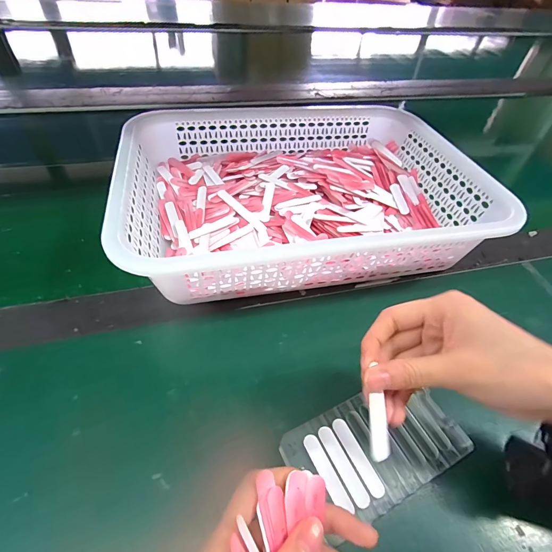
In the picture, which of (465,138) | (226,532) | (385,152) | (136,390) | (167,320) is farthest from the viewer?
(465,138)

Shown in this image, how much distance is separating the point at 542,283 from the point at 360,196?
0.213 metres

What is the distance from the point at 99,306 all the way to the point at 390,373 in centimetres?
25.0

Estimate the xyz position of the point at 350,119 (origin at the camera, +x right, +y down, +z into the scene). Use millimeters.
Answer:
(100, -209, 439)

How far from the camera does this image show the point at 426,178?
0.400 m

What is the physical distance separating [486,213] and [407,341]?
0.199m

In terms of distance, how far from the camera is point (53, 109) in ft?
1.736

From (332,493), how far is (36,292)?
301 millimetres

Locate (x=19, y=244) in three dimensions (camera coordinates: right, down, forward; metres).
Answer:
(-0.265, -0.033, 0.341)

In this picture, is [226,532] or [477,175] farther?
[477,175]

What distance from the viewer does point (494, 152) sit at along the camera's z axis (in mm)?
1465

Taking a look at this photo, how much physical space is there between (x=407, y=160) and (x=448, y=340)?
0.313 m

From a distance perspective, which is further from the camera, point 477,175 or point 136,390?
point 477,175

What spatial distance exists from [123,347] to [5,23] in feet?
3.256

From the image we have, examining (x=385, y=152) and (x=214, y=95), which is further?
(x=214, y=95)

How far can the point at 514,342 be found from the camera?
173 millimetres

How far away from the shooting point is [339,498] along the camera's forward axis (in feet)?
0.675

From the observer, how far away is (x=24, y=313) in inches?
11.01

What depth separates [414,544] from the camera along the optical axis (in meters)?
0.202

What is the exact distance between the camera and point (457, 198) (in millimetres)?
358

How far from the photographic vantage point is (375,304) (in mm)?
316

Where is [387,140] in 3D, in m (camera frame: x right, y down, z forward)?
(0.153, -0.186, 0.452)

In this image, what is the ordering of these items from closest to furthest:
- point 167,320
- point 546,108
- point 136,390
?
1. point 136,390
2. point 167,320
3. point 546,108
